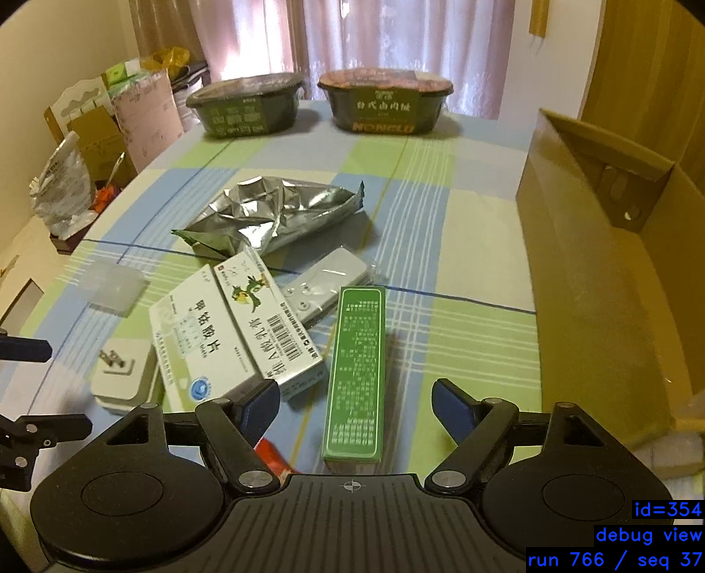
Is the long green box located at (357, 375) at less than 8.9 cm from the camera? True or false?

false

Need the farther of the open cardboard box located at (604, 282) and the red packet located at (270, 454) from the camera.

the red packet

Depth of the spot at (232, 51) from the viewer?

107.5 cm

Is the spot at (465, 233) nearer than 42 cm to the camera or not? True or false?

true

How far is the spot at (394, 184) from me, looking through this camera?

37.6 cm

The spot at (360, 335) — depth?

19.4 cm

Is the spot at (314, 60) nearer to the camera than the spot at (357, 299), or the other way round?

the spot at (357, 299)

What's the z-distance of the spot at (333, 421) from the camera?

16.3 cm

